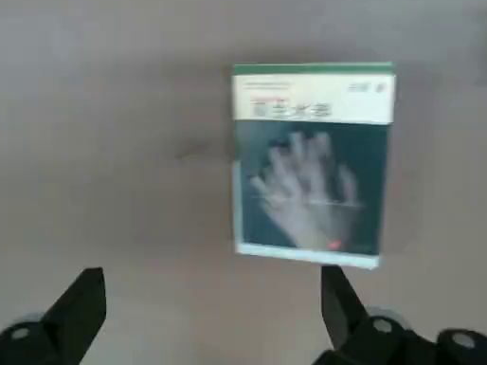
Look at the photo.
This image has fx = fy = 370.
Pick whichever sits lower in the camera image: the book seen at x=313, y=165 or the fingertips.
the fingertips
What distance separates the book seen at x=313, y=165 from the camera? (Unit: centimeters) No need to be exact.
approx. 42 centimetres
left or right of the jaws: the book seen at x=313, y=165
right
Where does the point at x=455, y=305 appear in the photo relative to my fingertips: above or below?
below
